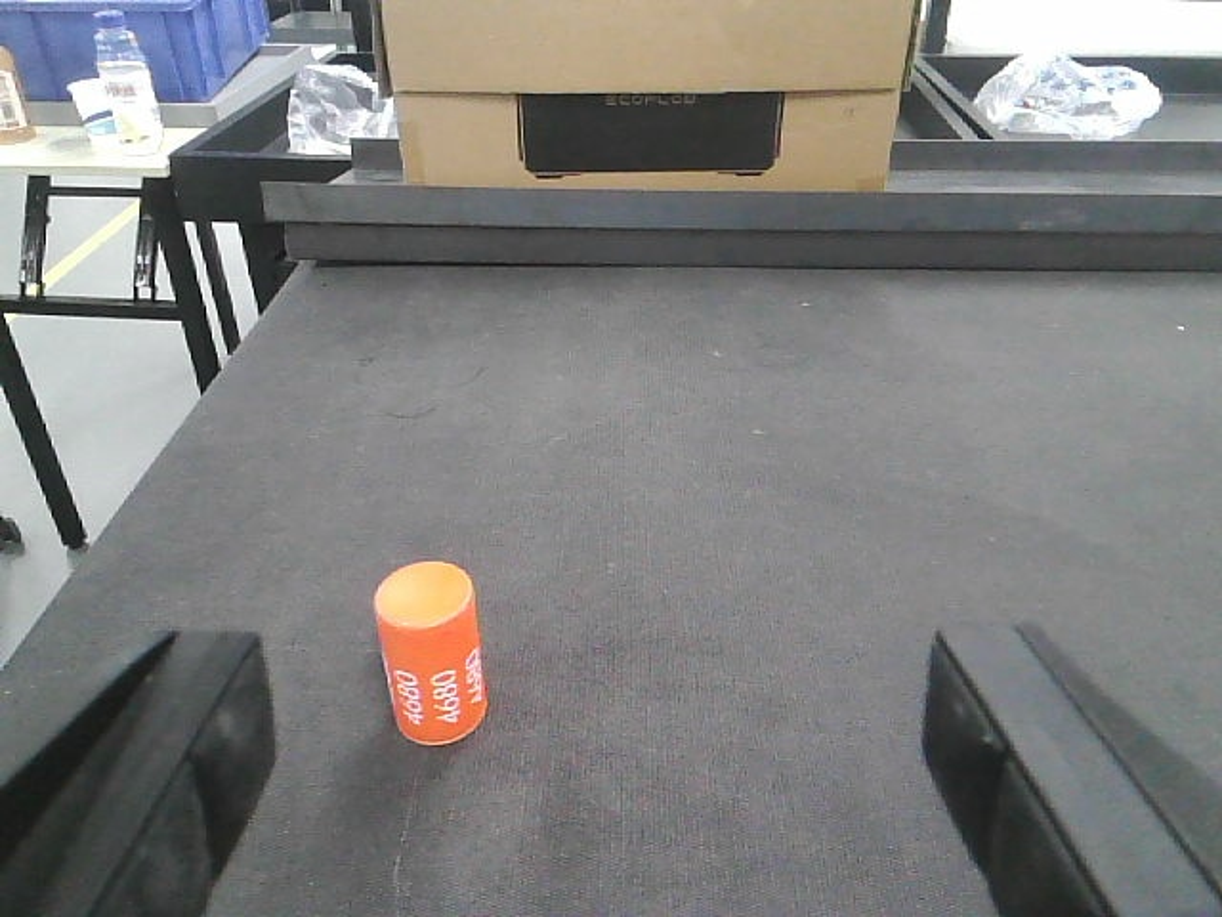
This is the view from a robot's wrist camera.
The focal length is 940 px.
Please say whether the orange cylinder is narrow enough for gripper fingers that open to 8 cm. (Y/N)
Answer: Y
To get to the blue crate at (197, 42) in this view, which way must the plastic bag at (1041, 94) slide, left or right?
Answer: left
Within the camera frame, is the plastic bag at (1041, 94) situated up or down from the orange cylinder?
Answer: up
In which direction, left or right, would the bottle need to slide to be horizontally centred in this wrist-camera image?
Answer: right
